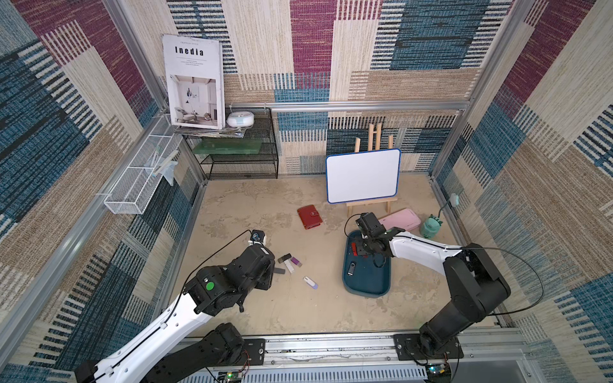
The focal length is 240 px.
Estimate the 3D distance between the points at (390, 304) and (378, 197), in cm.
42.7
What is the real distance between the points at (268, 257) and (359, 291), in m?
0.42
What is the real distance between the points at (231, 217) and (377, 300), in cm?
68.6
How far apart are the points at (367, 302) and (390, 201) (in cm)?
43.2
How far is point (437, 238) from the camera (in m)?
1.00
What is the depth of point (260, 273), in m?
0.53
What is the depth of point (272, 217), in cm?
107.6
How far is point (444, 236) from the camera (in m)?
1.01
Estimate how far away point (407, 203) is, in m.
1.12
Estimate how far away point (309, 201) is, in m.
1.13
